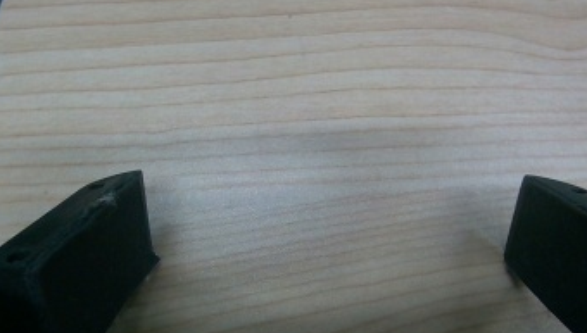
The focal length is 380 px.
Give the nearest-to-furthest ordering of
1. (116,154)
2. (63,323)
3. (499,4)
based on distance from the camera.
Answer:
(63,323) → (116,154) → (499,4)

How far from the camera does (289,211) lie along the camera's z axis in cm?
10.3

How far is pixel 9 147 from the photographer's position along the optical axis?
0.114m

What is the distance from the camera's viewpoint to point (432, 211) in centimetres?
10.3

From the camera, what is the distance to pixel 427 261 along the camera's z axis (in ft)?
0.318

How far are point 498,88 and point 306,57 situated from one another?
6.3 cm

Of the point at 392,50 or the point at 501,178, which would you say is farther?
the point at 392,50

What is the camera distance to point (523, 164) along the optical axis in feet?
0.357

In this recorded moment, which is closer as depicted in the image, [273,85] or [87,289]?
[87,289]

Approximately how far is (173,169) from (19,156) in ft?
0.156

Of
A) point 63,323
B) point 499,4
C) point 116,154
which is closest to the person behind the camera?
point 63,323

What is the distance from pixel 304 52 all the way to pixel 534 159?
0.079m

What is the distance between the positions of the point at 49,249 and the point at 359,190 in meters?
0.075

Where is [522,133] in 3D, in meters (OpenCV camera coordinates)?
(0.069, -0.010, 0.113)

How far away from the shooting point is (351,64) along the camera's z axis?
0.126 metres

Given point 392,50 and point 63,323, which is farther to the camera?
point 392,50

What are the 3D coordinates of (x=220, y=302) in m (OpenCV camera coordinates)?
(-0.018, 0.034, 0.093)

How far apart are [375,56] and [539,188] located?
7.0cm

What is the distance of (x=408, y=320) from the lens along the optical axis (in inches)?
3.57

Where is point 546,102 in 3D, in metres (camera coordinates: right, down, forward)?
(0.080, -0.020, 0.118)

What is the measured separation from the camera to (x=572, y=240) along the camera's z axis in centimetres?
6.9

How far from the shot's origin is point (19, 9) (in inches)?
5.49
